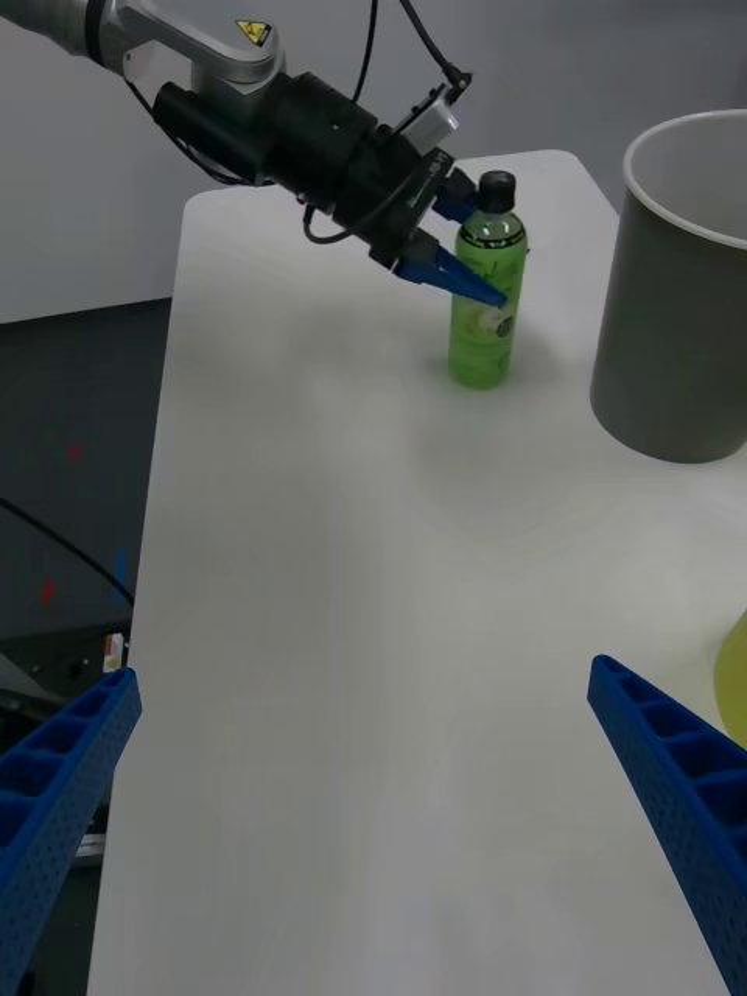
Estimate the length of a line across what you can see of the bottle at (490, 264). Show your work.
Physical size ≈ 18.9 cm
Edges: (481, 388), (497, 171)
Apparent size = sqrt((497 - 481)^2 + (388 - 171)^2) = 218 px
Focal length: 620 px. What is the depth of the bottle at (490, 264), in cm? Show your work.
Depth = focal length * physical size / apparent size = 620 * 18.9 / 218 = 53.8 cm
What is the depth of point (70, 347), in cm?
188.2
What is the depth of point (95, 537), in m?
1.486
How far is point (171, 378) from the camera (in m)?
0.612
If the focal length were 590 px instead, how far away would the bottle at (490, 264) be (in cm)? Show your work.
Depth = focal length * physical size / apparent size = 590 * 18.9 / 218 = 51.2 cm
